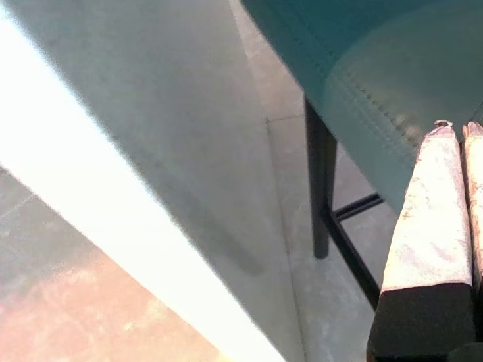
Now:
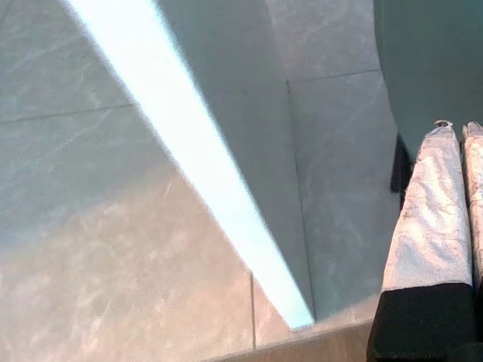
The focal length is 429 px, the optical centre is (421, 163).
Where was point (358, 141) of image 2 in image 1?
[346, 184]
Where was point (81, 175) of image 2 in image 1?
[43, 238]
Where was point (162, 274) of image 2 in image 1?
[139, 349]
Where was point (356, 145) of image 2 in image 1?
[345, 189]
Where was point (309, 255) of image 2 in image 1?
[301, 316]
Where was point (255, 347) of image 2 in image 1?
out of view
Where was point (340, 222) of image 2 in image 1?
[332, 277]
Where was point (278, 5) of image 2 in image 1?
[253, 37]
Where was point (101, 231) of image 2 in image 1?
[67, 303]
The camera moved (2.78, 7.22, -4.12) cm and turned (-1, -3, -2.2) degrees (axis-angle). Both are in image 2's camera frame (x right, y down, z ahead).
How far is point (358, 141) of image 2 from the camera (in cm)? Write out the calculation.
Same point in image 1: (346, 184)
Lens distortion: small
With the camera's turn undone = (346, 184) rotated by (1, 3, 2.2) degrees = (368, 174)
Parallax in y = 174 - 141 = 33 px
Pixels from centre = 174 - 163 = 11 px
Depth = (focal length × move down - pixels from centre × move ahead) / parallax = (429 × 7.22 - 11 × (-4.12)) / 33 = (3097.38 - (-45.32)) / 33 = 3142.7 / 33 = 95.2 cm
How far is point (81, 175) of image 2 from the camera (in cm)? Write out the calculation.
Same point in image 1: (43, 238)
Lens distortion: too large to triangulate
Depth ≈ 84.7 cm
